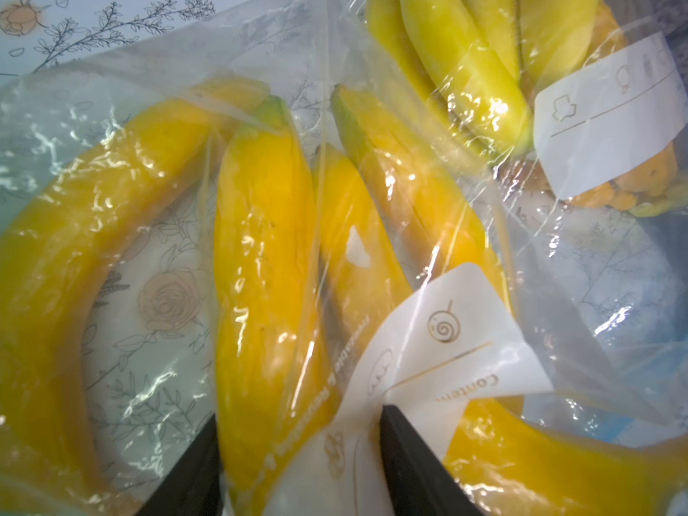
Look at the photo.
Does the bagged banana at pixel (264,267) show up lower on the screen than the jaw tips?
no
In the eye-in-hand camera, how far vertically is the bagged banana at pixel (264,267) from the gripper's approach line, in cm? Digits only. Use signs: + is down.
-4.5
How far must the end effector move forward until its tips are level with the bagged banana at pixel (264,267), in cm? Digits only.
1.5
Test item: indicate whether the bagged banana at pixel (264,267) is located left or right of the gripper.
left
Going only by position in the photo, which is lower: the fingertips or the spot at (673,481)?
the spot at (673,481)
